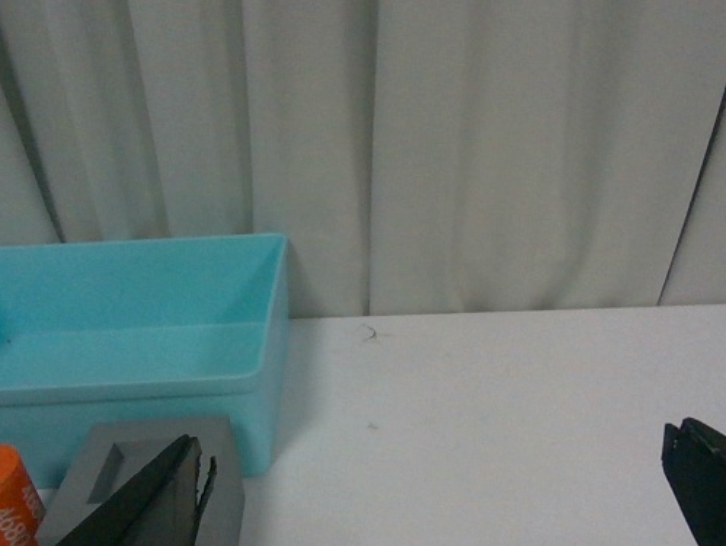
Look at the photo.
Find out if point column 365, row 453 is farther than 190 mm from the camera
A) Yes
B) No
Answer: A
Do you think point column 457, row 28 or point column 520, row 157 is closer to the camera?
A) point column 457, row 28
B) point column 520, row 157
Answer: A
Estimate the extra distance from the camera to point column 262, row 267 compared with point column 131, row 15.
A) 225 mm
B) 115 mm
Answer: B
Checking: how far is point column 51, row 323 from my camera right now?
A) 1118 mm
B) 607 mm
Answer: B
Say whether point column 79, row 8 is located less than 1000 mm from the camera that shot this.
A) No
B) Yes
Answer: B
